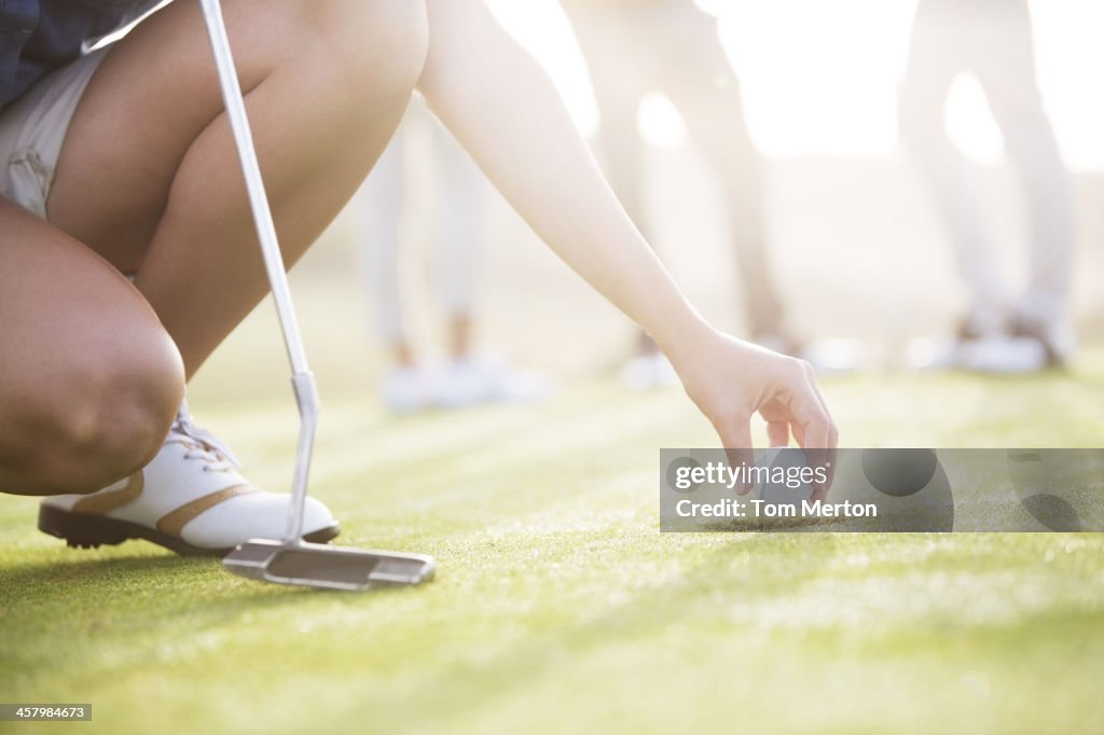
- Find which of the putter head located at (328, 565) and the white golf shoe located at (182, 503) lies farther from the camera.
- The white golf shoe
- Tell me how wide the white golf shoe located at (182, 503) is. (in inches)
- 4.3 in
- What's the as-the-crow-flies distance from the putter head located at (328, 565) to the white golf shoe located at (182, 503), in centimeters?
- 22.5 cm
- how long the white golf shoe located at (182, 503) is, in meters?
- 0.211 m
